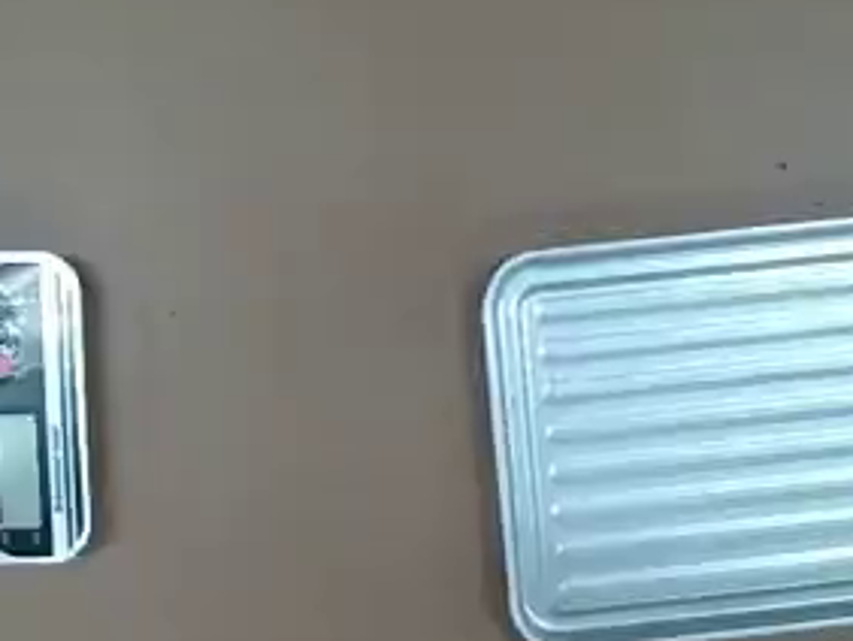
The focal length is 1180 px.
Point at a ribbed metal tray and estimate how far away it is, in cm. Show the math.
Location: (754, 427)
Edges: (741, 230), (781, 630)
Apparent size = √((781 - 741)² + (630 - 230)²) = 402 px
True size ≈ 19.8 cm
Distance from the camera = focal length · true size / apparent size = 1180 · 19.8 / 402 = 58.1 cm
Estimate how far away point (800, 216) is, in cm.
56.8
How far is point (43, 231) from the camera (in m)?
0.563
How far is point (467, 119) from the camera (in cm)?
56.0
